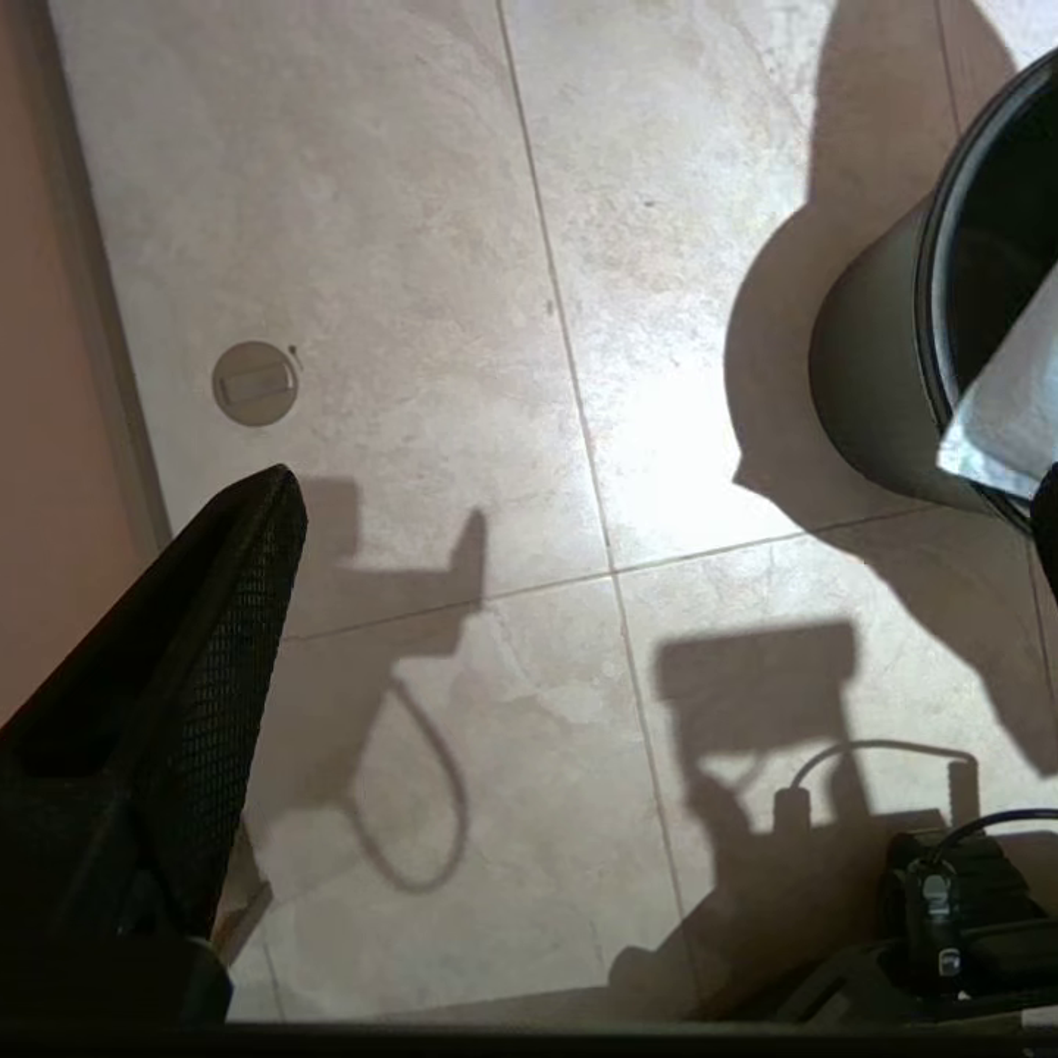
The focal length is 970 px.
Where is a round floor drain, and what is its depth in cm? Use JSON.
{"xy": [259, 384], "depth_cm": 67.8}
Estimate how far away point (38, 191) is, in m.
0.58
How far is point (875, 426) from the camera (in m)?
0.60
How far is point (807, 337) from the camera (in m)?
0.70
